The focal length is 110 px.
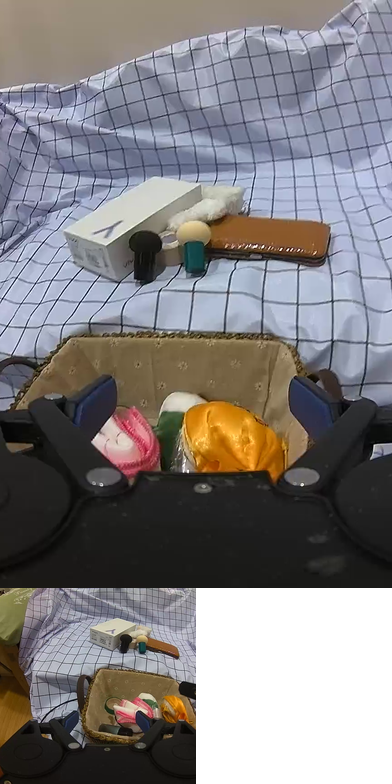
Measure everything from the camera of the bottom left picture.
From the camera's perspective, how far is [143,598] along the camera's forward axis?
0.400 m

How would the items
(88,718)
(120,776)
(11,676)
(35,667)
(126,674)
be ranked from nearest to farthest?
(120,776) < (88,718) < (126,674) < (35,667) < (11,676)

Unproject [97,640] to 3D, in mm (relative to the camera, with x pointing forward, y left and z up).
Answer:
(347, 5, 147)

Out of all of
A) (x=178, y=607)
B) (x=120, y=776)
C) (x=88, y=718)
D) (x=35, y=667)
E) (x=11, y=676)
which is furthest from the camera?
(x=11, y=676)

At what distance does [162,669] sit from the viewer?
27.7cm

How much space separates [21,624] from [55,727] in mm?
379

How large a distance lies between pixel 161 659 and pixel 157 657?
16mm

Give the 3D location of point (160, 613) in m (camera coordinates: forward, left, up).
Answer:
(0.436, -0.321, 0.388)

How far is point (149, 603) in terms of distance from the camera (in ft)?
1.354

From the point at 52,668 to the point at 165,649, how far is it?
1.218 feet

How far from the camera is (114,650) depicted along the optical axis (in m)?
0.344

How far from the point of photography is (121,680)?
289mm

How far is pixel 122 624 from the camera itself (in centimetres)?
37.1

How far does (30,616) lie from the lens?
11.52 inches

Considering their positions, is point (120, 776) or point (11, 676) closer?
point (120, 776)

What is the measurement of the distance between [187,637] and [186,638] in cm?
1.1

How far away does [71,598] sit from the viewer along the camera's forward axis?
1.451 ft

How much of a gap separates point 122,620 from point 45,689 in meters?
0.387

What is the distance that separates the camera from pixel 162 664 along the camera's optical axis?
281 mm

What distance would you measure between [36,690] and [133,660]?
0.301 meters

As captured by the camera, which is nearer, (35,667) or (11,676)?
(35,667)

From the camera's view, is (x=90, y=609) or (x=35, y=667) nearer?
(x=35, y=667)

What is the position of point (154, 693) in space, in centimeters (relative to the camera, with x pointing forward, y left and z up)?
(29.1, -16.1, -2.3)
